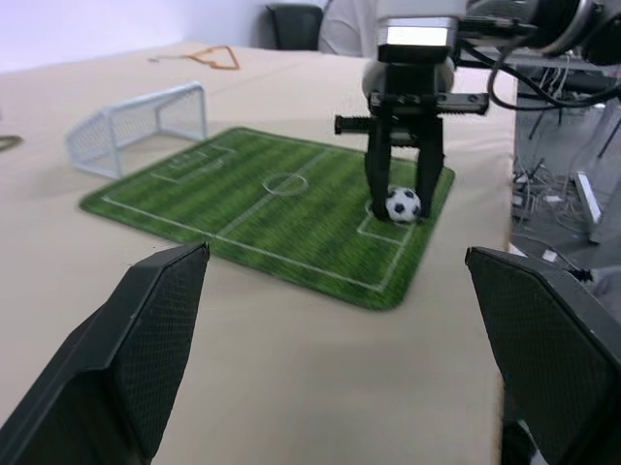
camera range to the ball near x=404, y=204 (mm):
248
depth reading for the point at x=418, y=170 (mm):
252
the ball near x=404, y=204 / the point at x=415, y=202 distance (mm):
8
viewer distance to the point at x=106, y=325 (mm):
62
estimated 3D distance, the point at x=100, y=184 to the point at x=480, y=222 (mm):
287
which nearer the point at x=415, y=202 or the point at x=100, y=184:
point at x=415, y=202
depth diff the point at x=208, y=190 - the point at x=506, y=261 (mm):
204
